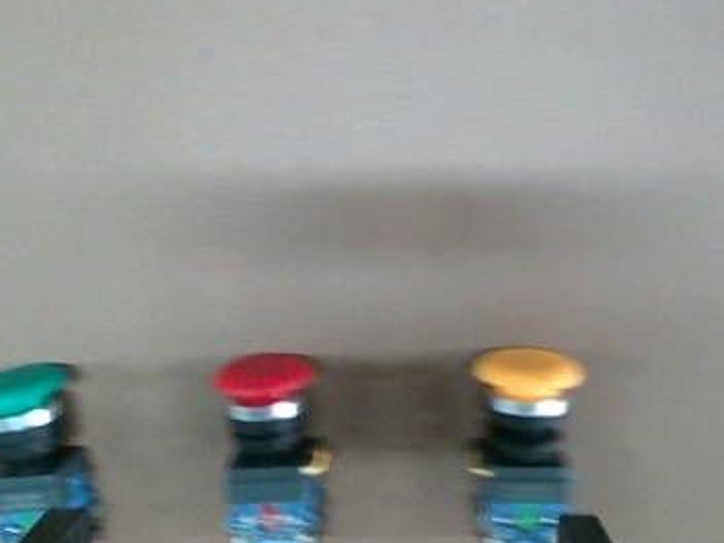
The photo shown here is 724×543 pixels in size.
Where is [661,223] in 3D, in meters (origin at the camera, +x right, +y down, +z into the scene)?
(0.123, -0.020, 0.322)

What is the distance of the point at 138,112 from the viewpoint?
32.8cm

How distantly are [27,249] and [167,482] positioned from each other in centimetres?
11.7

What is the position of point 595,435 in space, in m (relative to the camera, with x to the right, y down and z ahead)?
(0.099, 0.069, 0.338)

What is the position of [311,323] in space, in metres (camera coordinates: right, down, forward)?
(-0.021, 0.022, 0.337)

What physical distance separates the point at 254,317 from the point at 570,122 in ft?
0.505

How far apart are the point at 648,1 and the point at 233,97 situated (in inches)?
6.74

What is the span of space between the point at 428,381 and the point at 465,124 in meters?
0.108

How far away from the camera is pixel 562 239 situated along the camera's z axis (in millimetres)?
326

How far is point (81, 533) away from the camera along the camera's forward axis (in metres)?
0.150

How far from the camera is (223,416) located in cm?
34.6

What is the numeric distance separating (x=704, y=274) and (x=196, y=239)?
0.211m

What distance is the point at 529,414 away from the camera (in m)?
0.309

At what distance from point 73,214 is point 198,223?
0.053 m

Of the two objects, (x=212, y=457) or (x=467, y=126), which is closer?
(x=467, y=126)

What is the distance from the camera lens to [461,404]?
0.339 meters

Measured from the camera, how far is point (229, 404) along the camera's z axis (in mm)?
345

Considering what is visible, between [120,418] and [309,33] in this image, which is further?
[120,418]

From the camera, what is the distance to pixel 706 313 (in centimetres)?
32.7

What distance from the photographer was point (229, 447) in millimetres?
348
